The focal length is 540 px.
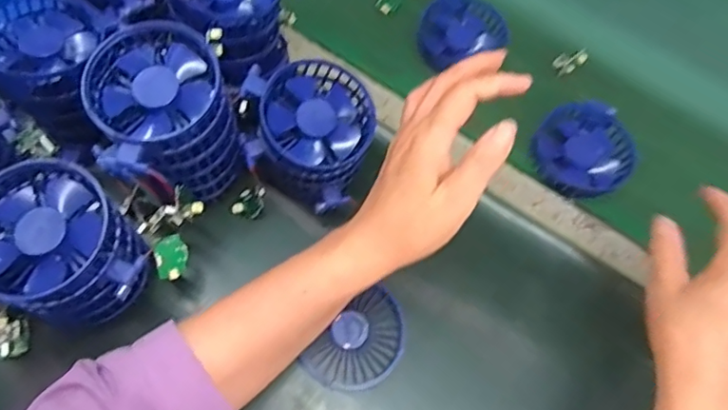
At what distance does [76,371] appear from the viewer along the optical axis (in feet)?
1.152

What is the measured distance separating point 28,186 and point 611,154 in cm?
49.1

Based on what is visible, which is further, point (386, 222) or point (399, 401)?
point (399, 401)

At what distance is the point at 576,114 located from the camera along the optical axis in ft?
1.742

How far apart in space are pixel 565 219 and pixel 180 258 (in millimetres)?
337

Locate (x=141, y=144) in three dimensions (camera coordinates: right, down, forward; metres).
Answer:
(-0.146, -0.040, 0.345)

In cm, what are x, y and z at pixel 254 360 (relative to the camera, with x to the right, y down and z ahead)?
(-7.0, 9.7, 34.6)

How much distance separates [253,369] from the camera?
1.151ft

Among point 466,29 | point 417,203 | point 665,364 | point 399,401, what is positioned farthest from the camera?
point 466,29

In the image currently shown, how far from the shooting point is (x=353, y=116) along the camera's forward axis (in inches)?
17.21

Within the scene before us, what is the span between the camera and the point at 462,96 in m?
0.338

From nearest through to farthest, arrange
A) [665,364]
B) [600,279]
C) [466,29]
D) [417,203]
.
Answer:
[417,203] < [665,364] < [600,279] < [466,29]

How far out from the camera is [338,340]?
17.43 inches

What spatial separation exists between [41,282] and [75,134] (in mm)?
148

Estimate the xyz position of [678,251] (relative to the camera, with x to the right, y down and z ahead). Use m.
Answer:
(0.213, 0.031, 0.385)

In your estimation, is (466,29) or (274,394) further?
(466,29)

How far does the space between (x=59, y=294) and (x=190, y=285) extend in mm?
146

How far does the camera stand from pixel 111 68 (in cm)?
37.5

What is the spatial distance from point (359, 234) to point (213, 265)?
0.201 m

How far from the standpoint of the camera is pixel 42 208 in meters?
0.348

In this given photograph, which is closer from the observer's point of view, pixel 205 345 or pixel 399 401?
pixel 205 345

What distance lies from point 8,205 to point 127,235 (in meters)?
0.079

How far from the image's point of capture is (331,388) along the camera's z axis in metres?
0.436
